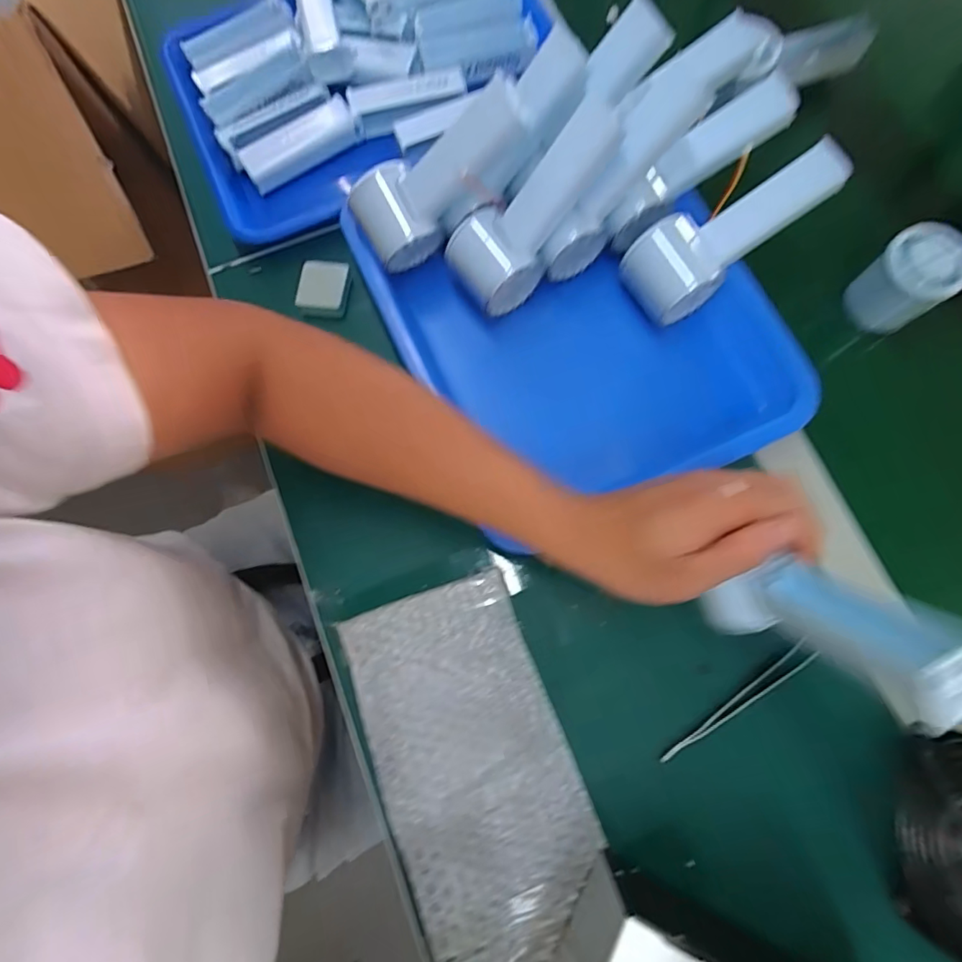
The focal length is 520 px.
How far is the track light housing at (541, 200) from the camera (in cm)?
37.2
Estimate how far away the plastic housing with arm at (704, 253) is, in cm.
37.8
